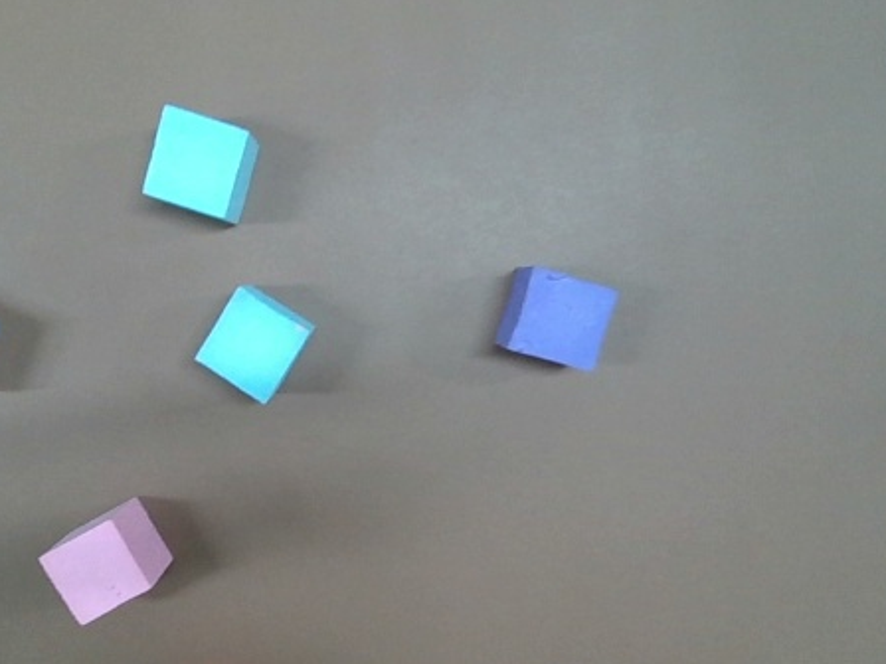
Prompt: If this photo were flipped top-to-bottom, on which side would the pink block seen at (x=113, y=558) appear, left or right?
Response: Left.

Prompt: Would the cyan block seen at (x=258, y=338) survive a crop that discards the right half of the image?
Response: Yes.

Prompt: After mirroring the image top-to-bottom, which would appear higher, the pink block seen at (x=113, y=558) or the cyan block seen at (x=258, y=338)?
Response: The pink block.

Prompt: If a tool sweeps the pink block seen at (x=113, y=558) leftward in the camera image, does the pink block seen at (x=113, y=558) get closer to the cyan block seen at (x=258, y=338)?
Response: No.

